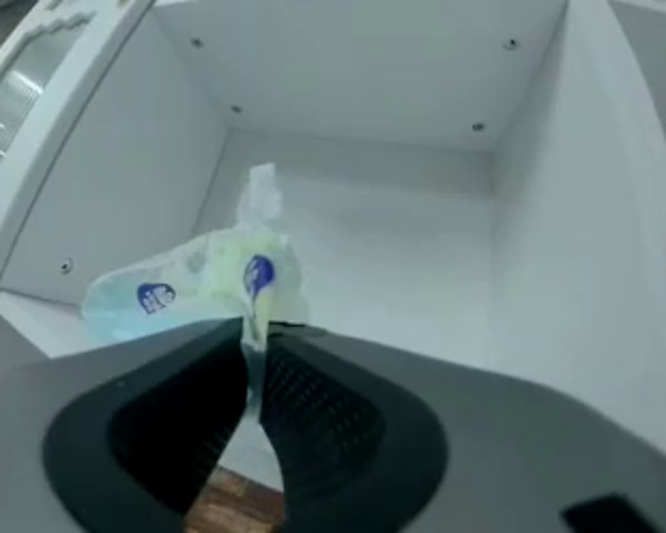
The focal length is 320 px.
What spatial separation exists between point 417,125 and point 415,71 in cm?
9.2

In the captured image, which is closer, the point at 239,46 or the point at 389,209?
the point at 239,46

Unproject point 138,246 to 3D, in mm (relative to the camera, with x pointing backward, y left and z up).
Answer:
(-319, 210, 13)

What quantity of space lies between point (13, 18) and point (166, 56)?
1.84m

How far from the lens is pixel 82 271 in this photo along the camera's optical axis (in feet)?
0.82

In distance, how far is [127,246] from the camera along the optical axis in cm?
30.1

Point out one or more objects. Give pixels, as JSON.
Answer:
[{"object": "pack", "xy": [175, 284]}]

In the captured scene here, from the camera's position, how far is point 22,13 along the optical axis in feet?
2.66

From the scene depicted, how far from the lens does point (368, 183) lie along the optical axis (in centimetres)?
40.8

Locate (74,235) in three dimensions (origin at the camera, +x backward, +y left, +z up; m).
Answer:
(-0.227, 0.221, 0.014)

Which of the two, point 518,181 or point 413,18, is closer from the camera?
point 413,18

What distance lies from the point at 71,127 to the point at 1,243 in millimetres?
111

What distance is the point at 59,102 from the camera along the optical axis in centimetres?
17.8

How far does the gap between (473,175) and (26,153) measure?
473mm

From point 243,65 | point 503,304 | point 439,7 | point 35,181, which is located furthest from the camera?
point 503,304

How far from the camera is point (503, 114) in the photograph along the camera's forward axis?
31.7 centimetres

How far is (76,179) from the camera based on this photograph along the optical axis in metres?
0.21

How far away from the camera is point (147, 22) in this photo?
21.9 cm
